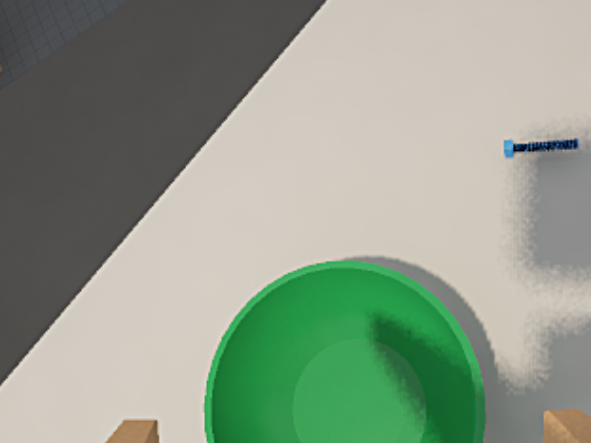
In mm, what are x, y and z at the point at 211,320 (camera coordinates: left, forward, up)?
(40, 307, -47)

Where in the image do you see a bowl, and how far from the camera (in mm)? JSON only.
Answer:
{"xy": [345, 411], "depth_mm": 268}

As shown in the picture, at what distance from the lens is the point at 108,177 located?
0.36m

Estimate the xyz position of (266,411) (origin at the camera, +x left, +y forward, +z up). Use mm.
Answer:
(12, 271, -80)

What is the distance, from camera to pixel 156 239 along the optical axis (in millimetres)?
333

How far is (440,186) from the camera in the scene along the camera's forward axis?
0.959ft

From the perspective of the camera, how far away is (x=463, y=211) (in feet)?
0.94

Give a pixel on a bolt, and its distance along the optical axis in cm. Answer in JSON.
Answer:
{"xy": [538, 146], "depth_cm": 27.8}

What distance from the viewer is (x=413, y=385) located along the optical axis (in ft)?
0.86

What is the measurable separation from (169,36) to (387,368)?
23.5 cm

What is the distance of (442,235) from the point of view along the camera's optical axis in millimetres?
284

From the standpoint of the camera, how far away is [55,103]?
0.39 meters

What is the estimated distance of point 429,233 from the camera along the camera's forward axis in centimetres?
28.6
